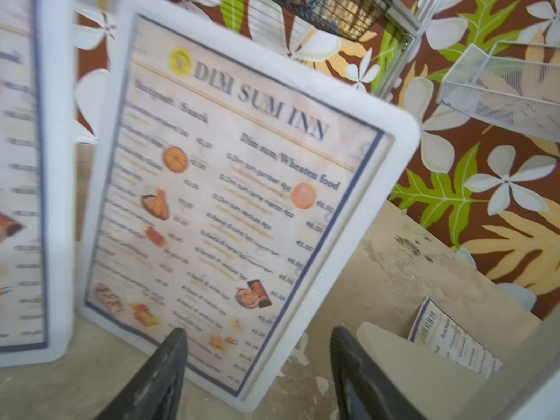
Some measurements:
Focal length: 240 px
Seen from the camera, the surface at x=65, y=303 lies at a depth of 15 centimeters.
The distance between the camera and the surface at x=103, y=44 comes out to 33 centimeters.
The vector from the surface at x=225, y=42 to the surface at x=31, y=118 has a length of 11 centimeters.
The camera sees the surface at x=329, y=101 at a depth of 12 centimeters.
